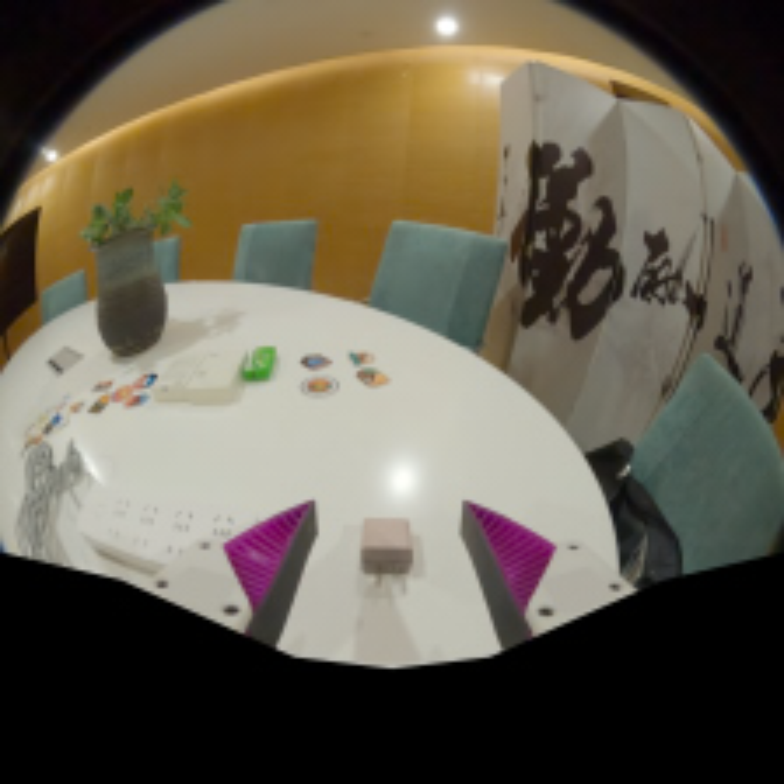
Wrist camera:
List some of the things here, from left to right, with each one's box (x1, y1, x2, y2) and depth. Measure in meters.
teal chair: [154, 234, 182, 284]; 1.161 m
white power strip: [154, 350, 245, 406]; 0.397 m
teal chair: [234, 220, 318, 290]; 1.282 m
round sticker: [301, 374, 340, 396]; 0.452 m
teal chair: [368, 220, 508, 350]; 0.996 m

